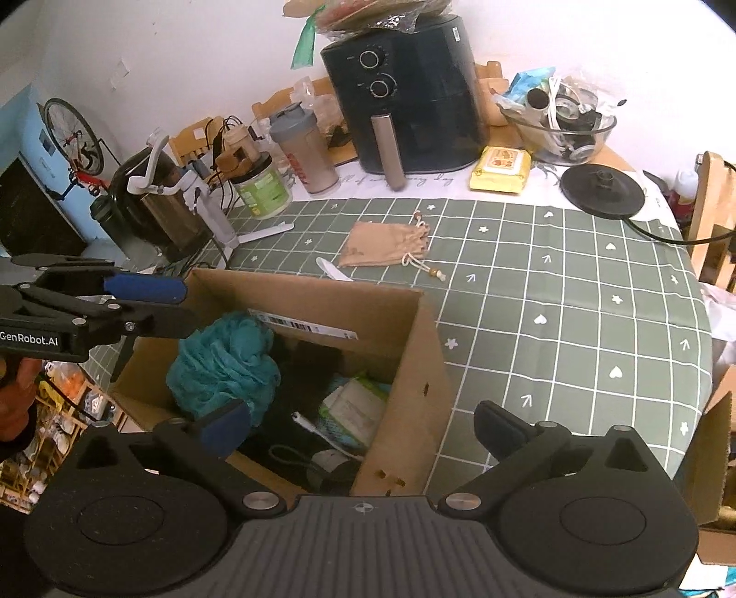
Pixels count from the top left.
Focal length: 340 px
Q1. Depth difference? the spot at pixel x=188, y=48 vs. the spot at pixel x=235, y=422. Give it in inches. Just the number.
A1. 30.0

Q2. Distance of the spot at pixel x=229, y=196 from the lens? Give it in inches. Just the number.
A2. 33.6

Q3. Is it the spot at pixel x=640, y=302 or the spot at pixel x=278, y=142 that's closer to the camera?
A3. spot at pixel x=640, y=302

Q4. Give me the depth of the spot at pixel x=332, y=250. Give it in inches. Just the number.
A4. 21.8

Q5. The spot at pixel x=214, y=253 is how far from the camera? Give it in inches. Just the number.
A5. 27.1

